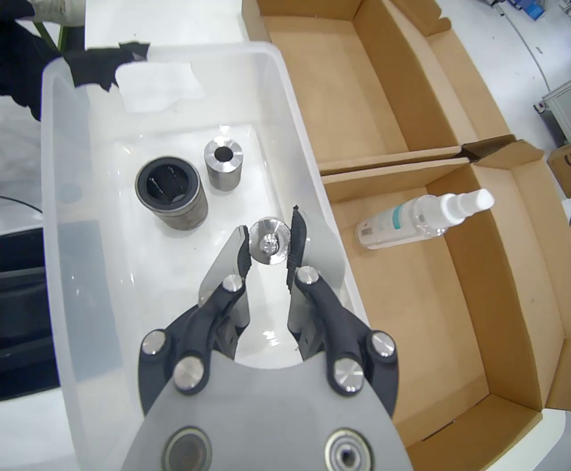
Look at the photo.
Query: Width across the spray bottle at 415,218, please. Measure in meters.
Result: 0.038 meters.
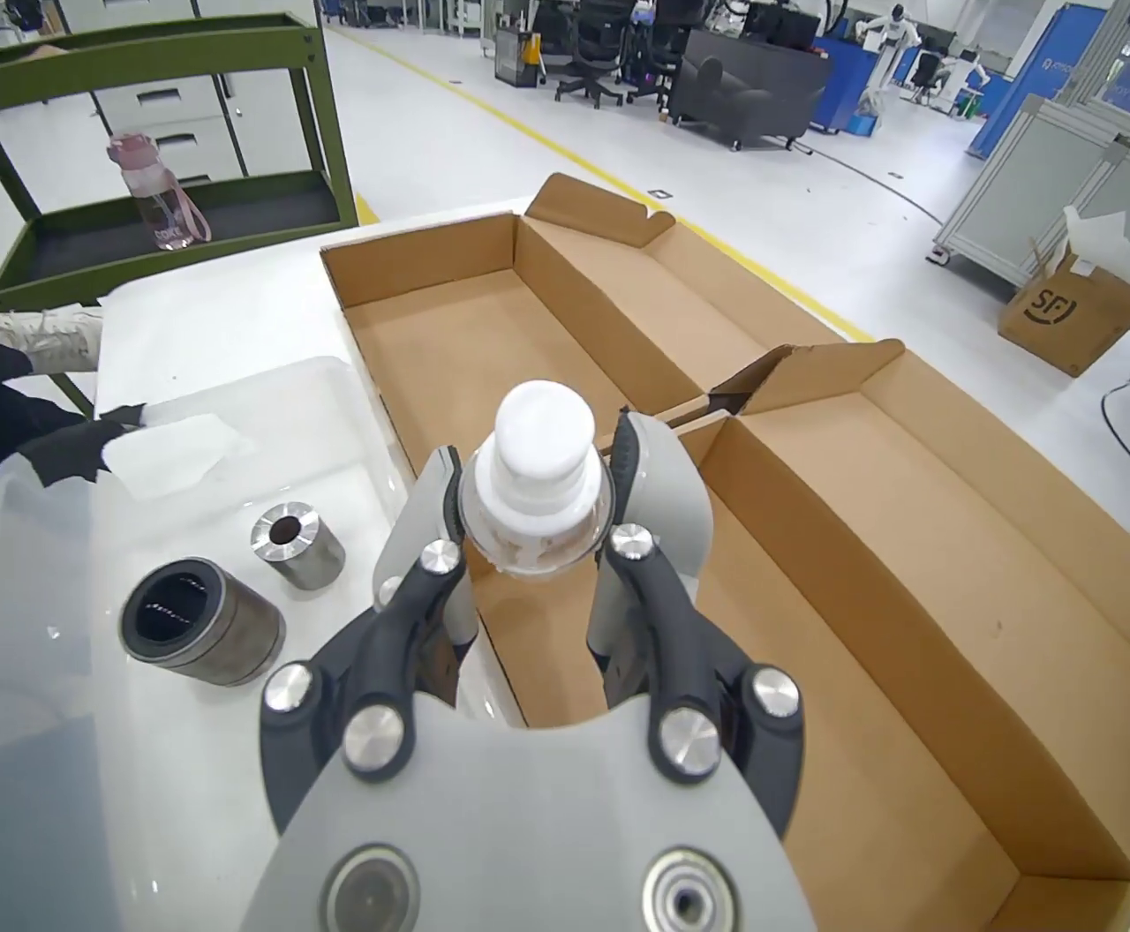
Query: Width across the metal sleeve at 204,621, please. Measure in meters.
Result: 0.055 meters.
